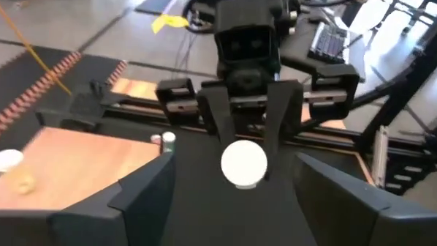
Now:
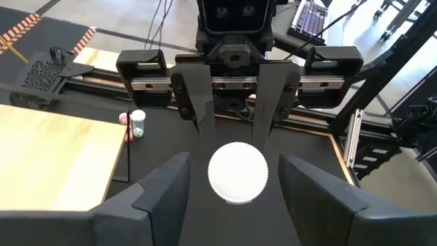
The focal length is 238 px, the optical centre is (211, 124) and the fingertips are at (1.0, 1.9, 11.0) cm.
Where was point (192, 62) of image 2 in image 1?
[214, 86]
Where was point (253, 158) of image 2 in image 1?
[256, 153]
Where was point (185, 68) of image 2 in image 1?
[207, 91]
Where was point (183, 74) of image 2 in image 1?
[206, 96]
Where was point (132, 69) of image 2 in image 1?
[167, 94]
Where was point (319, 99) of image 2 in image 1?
[328, 112]
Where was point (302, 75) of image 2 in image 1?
[306, 92]
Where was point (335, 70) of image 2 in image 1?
[338, 86]
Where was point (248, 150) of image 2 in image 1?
[252, 146]
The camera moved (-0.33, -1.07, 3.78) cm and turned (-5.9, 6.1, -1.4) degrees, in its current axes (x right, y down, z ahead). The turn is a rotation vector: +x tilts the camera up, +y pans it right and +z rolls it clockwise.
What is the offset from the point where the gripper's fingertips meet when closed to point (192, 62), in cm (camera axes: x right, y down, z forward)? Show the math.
In image 1: (214, 86)
Lens distortion: small
Without the rotation = (214, 86) rotated by (5.9, -6.1, 1.4) degrees = (190, 60)
Parallax in x = 190 − 192 = -2 px, too small to triangulate
Estimated depth ≈ 17.1 cm
Right of the camera = (x − centre x) × depth / focal length = (192 − 211) × 17.1 / 238 = -1.4 cm
Down from the camera = (y − centre y) × depth / focal length = (62 − 124) × 17.1 / 238 = -4.5 cm
Offset = (right, down, depth) − fingertips = (-1.4, -4.5, 17.1) − (1.0, 1.9, 11.0) = (-2.4, -6.4, 6.1) cm
Would closing now pinch that exact spot? no
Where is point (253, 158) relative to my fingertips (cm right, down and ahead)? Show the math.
In image 1: (256, 153)
Lens distortion: small
Without the rotation = (256, 153) rotated by (5.9, -6.1, 1.4) degrees = (230, 129)
Parallax in y = 129 − 158 = -29 px
Pixels from centre = 129 − 124 = 5 px
Depth = (focal length × move down − pixels from centre × move ahead) / parallax = (238 × (-1.07) − 5 × 3.78) / (-29) = (-254.66 − 18.9) / (-29) = -273.56 / (-29) = 9.4 cm
Right of the camera = (x − centre x) × depth / focal length = (253 − 211) × 9.4 / 238 = 1.7 cm
Down from the camera = (y − centre y) × depth / focal length = (158 − 124) × 9.4 / 238 = 1.3 cm
Offset = (right, down, depth) − fingertips = (1.7, 1.3, 9.4) − (1.0, 1.9, 11.0) = (0.7, -0.6, -1.6) cm
Would closing now pinch that exact spot? maybe
